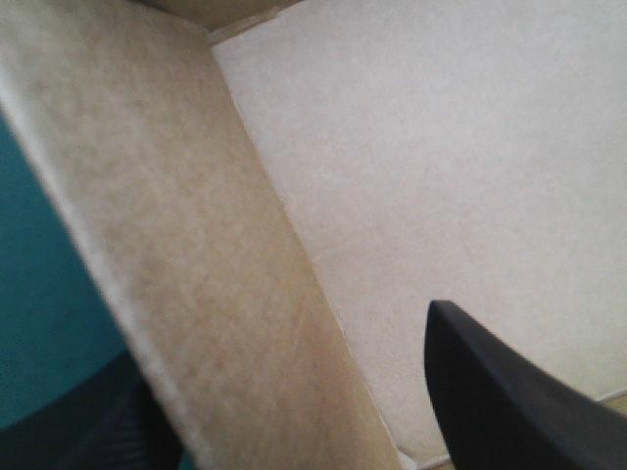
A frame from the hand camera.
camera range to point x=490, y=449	83 millimeters.
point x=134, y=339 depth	70 millimeters.
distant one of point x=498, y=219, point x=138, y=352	Point x=498, y=219.
